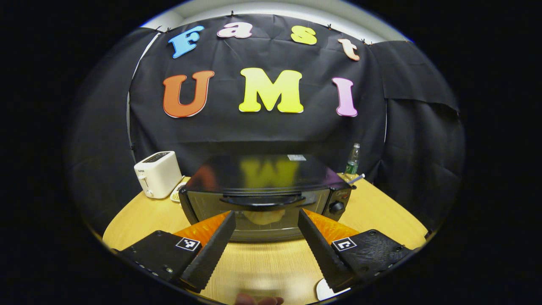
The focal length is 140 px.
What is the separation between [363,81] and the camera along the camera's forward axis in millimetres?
603

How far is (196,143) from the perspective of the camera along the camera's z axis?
23.77 inches

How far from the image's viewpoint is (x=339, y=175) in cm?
59.7

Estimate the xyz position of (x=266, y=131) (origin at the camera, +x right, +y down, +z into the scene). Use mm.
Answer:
(-17, -132, 650)

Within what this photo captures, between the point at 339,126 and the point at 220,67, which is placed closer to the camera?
the point at 220,67

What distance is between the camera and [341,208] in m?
0.219

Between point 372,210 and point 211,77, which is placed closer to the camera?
point 372,210

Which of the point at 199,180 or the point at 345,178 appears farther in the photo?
the point at 345,178

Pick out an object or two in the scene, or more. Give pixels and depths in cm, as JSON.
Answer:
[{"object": "closed electric oven", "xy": [264, 197], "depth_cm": 20.2}]

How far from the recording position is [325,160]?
719 mm

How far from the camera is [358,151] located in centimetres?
50.3

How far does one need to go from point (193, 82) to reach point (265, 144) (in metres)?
0.551

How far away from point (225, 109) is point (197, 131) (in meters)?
0.186

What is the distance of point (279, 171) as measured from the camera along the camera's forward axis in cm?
27.7

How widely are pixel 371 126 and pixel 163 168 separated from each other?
1154mm

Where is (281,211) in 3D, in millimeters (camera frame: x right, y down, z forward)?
(19, 112, 219)

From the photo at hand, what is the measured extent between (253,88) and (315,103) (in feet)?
1.107

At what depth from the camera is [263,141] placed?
0.656 metres
